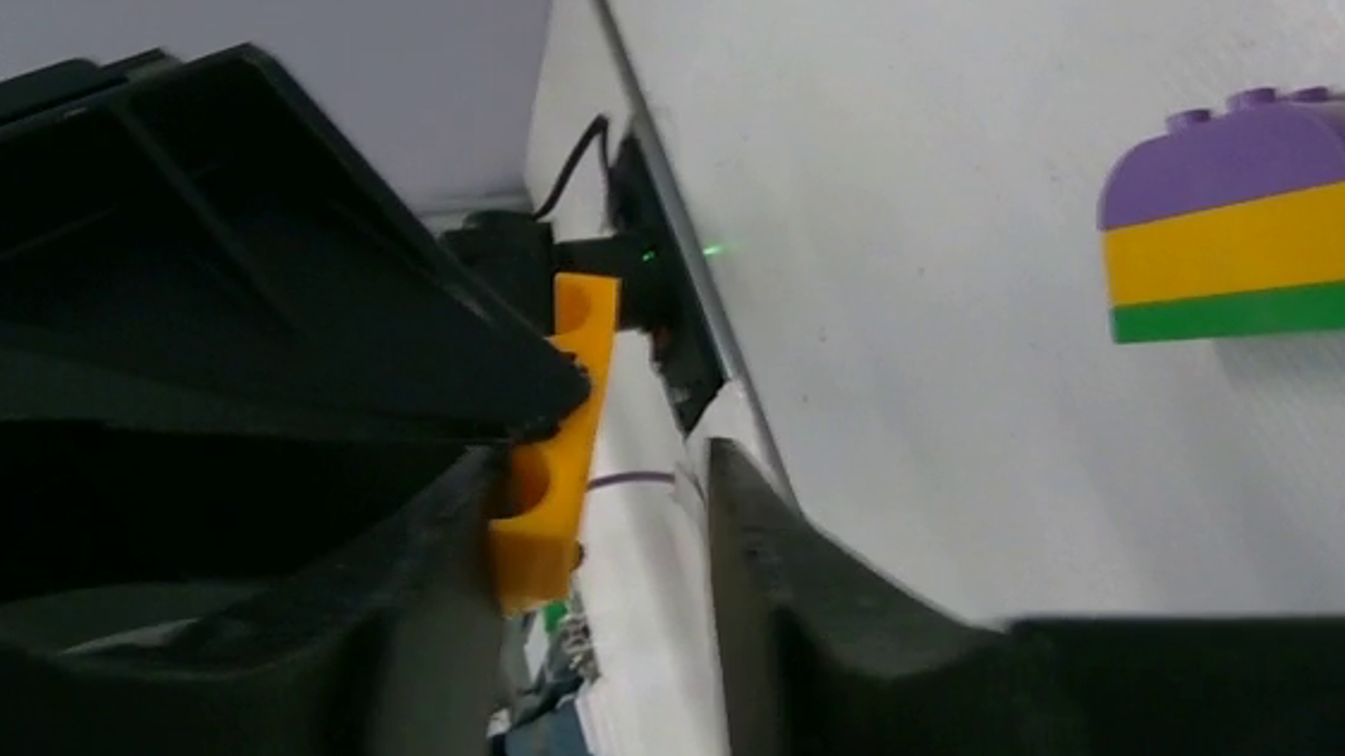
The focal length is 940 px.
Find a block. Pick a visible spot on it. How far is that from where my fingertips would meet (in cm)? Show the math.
Where the fingertips would meet: pixel (612, 451), depth ≈ 14.9 cm
Block: pixel (1327, 233), depth ≈ 18.2 cm
Ahead = object depth - fingertip depth = 18.2 - 14.9 = 3.3 cm
Right of the fingertips ≈ 13.9 cm
Down from the fingertips ≈ -3.8 cm
Straight-line distance = sqrt(ahead^2 + right^2 + down^2) = sqrt(3.3^2 + 13.9^2 + (-3.8)^2) = 14.8 cm
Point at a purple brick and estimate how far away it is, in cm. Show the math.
Location: (1267, 147)
Edge pixels: (1233, 99), (1252, 200)
Size in pixels = sqrt((1252 - 1233)^2 + (200 - 99)^2) = 103 px
Actual size ≈ 2.3 cm
Depth = focal length * actual size / size in pixels = 940 * 2.3 / 103 = 21.0 cm
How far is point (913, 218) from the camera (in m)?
0.362
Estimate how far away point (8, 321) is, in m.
0.121
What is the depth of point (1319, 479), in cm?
22.1
